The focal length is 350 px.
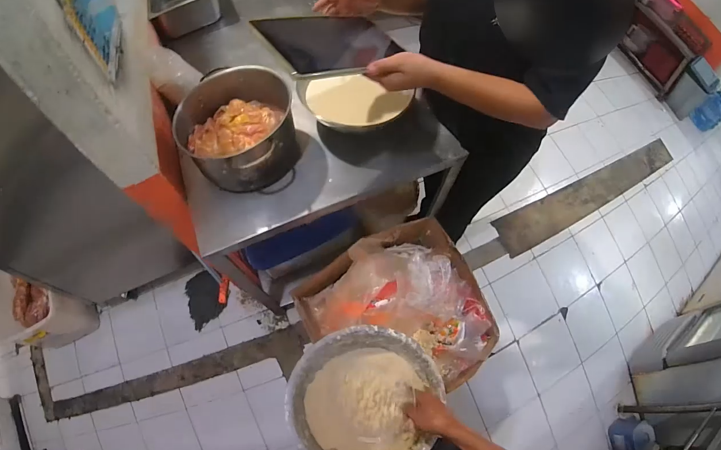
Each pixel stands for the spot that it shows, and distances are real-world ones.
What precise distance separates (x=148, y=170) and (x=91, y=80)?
23.2 cm

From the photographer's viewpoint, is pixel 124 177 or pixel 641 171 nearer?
pixel 124 177

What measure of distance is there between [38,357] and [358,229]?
2028 mm

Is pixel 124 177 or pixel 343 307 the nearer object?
pixel 124 177

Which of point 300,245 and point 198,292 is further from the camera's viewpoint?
point 198,292

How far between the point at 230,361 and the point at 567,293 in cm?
170.1

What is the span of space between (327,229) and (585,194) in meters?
1.658

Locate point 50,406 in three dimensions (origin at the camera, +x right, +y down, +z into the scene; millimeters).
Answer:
(-1794, 1054, 1231)

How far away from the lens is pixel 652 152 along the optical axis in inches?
81.36

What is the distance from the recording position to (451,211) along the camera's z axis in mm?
1098

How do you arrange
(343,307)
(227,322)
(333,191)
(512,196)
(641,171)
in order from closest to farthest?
(333,191), (343,307), (227,322), (512,196), (641,171)

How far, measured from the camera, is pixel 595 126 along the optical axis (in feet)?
6.735

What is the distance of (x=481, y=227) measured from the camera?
169.8cm

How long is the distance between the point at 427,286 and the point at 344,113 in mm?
481

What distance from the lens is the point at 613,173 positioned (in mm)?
1950

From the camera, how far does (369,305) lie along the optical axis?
85.3 cm

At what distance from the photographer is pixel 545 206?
70.65 inches

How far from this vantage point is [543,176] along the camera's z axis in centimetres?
181.1

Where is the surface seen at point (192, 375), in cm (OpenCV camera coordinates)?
(-74.9, 68.0, 135.4)

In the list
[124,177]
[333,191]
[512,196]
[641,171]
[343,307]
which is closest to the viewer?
[124,177]

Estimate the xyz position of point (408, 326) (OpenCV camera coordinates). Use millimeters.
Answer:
(123, 254, 853)

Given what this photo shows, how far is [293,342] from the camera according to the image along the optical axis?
1474 millimetres

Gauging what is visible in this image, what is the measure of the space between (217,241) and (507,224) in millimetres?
1504
